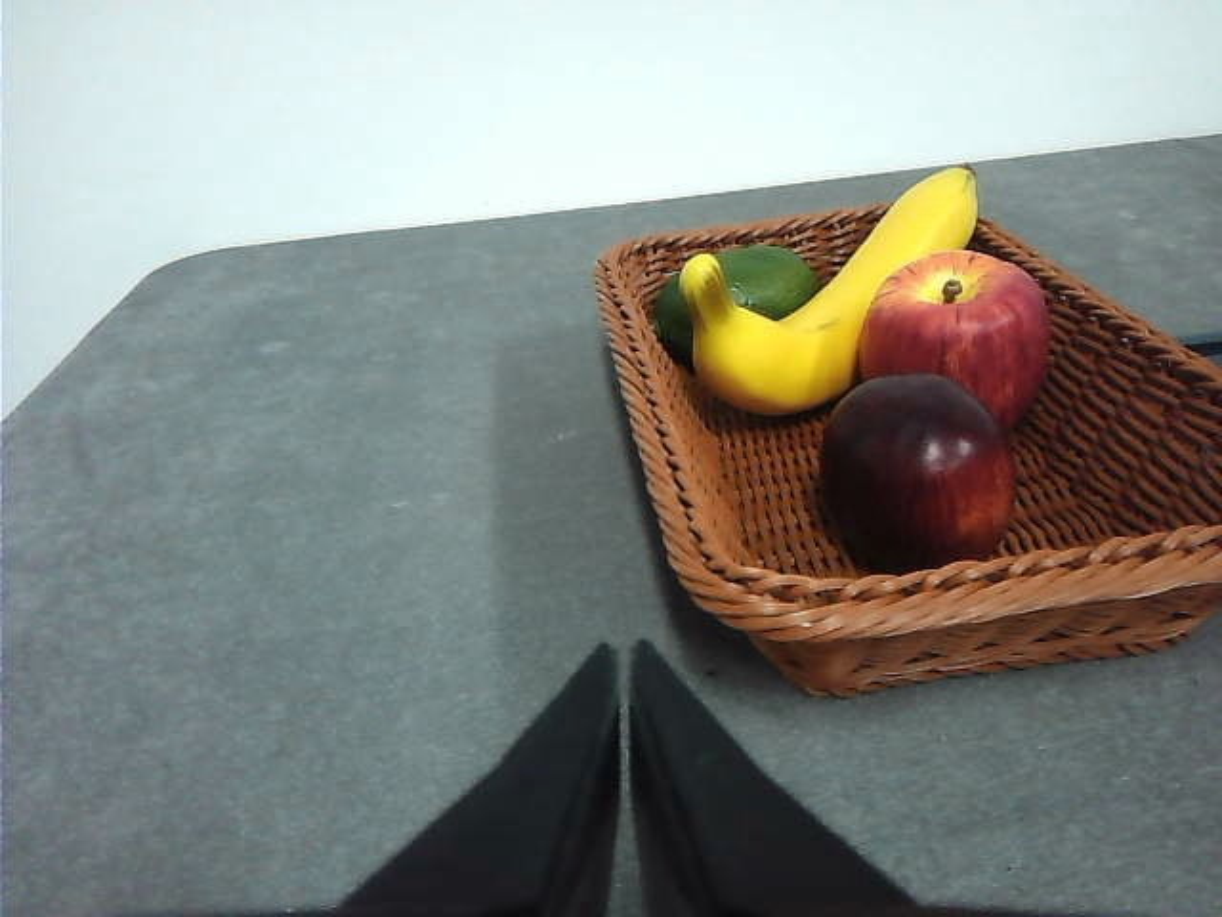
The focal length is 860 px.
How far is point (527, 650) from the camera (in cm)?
29.0
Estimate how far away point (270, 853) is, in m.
0.234
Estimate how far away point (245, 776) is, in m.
0.256
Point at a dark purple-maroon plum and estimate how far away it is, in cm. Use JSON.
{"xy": [917, 472], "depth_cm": 26.2}
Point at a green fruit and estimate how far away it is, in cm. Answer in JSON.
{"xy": [749, 285], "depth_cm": 40.2}
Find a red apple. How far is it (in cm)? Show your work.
Position in the image: (955, 335)
Opposite edges: (875, 299), (1048, 360)
Apparent size = √((1048 - 875)² + (360 - 299)²) = 183 px
Actual size ≈ 6.7 cm
Depth = focal length × actual size / apparent size = 860 × 6.7 / 183 = 31.5 cm
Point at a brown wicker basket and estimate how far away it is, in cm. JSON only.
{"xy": [898, 608], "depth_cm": 21.0}
